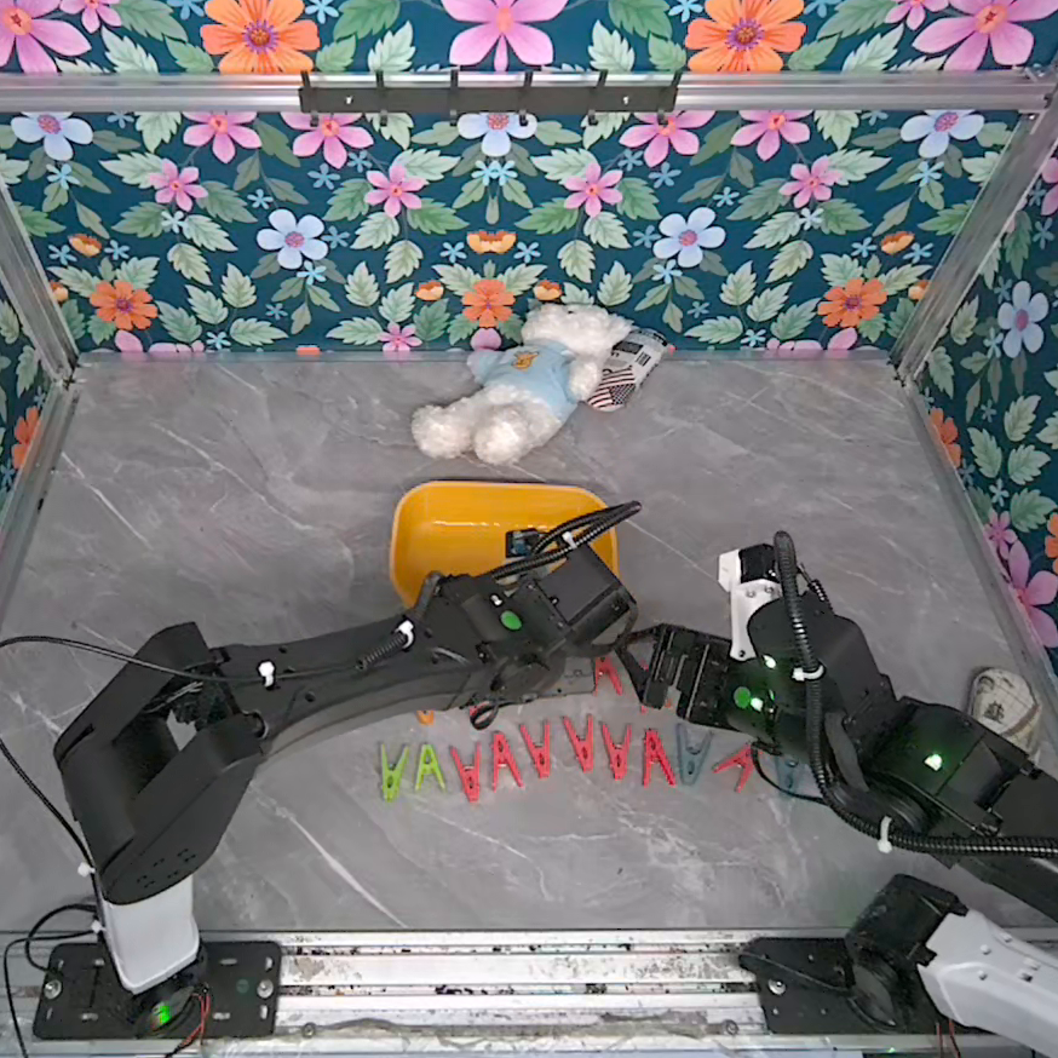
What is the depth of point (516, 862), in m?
0.822
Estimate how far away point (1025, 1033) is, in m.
0.580
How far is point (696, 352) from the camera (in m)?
1.261
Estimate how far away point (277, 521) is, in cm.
105.3
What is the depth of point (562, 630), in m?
0.646
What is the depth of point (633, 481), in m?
1.085
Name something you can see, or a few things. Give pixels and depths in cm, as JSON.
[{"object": "teal clothespin", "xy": [691, 758], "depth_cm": 86.9}, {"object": "black hook rail", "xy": [378, 97], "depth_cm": 93.7}, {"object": "aluminium base rail", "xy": [424, 985], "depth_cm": 76.4}]
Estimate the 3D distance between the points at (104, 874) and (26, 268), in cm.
86.9
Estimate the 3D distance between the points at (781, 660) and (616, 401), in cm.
60.6
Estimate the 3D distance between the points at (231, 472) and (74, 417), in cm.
25.0
